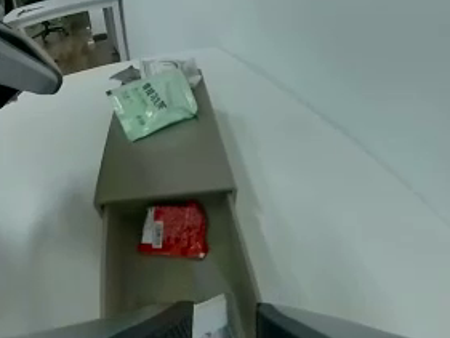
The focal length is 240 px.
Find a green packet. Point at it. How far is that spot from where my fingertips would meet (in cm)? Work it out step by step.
Where the fingertips would meet: at (216, 299), depth: about 10.7 cm
Green packet: at (149, 103), depth: about 25.6 cm
Forward = object depth - fingertip depth = 25.6 - 10.7 = 14.9 cm
Right of the fingertips: about -8.5 cm
Down from the fingertips: about -14.6 cm
Total distance = sqrt(forward^2 + right^2 + down^2) = sqrt(14.9^2 + (-8.5)^2 + (-14.6)^2) = 22.5 cm
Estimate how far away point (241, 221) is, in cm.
25.7
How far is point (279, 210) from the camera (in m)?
0.271
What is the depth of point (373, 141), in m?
0.346
